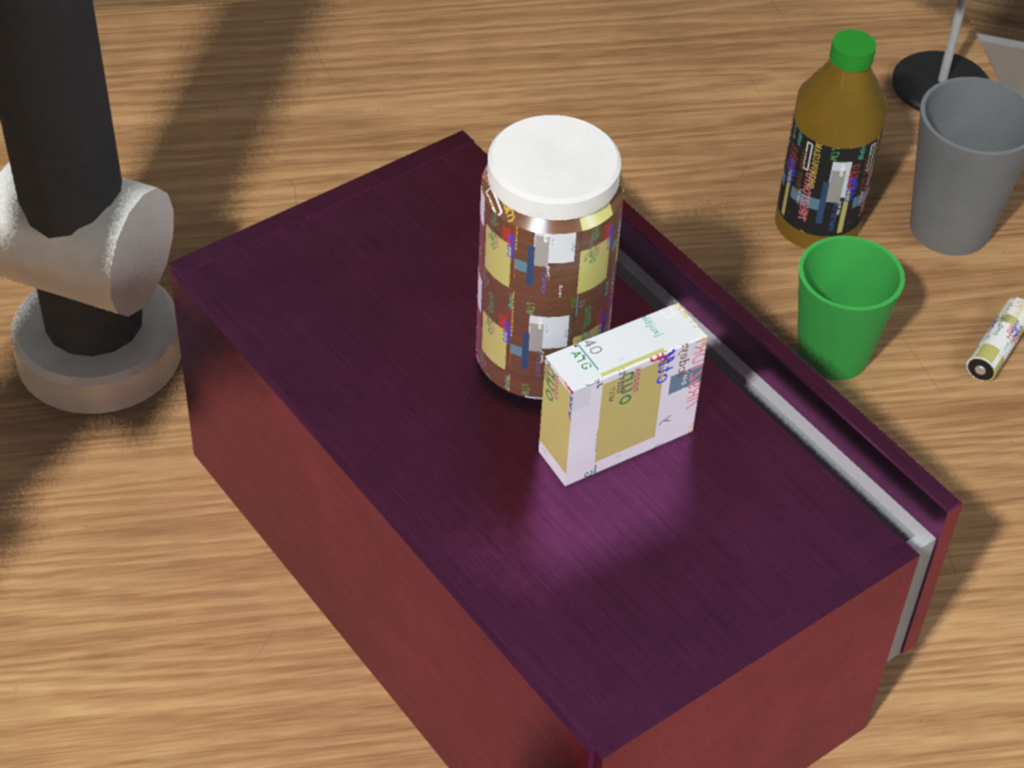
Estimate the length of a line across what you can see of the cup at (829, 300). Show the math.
Physical size ≈ 6.4 cm
Edge pixels: (798, 286), (884, 326)
Size in pixels = √((884 − 798)² + (326 − 286)²) = 95 px
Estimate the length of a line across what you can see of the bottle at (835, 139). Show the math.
Physical size ≈ 6.3 cm
Edge pixels: (790, 131), (878, 148)
Size in pixels = √((878 − 790)² + (148 − 131)²) = 90 px
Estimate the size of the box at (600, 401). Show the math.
Physical size ≈ 9.5 cm
Edge pixels: (540, 427), (703, 357)
Size in pixels = √((703 − 540)² + (427 − 357)²) = 177 px
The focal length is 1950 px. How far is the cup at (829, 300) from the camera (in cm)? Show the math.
Distance = focal length × physical size ÷ size in pixels = 1950 × 6.4 ÷ 95 = 131.4 cm
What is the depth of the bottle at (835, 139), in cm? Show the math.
Distance = focal length × physical size ÷ size in pixels = 1950 × 6.3 ÷ 90 = 136.5 cm
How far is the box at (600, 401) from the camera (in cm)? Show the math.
Distance = focal length × physical size ÷ size in pixels = 1950 × 9.5 ÷ 177 = 104.7 cm
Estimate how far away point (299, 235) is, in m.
1.177
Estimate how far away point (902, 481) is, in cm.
109.4
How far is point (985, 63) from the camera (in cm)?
158.2
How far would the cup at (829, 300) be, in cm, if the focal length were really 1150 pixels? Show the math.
Distance = focal length × physical size ÷ size in pixels = 1150 × 6.4 ÷ 95 = 77.5 cm
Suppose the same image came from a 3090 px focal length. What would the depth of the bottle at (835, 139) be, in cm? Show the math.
Distance = focal length × physical size ÷ size in pixels = 3090 × 6.3 ÷ 90 = 216.3 cm
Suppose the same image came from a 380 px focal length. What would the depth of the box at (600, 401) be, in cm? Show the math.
Distance = focal length × physical size ÷ size in pixels = 380 × 9.5 ÷ 177 = 20.4 cm
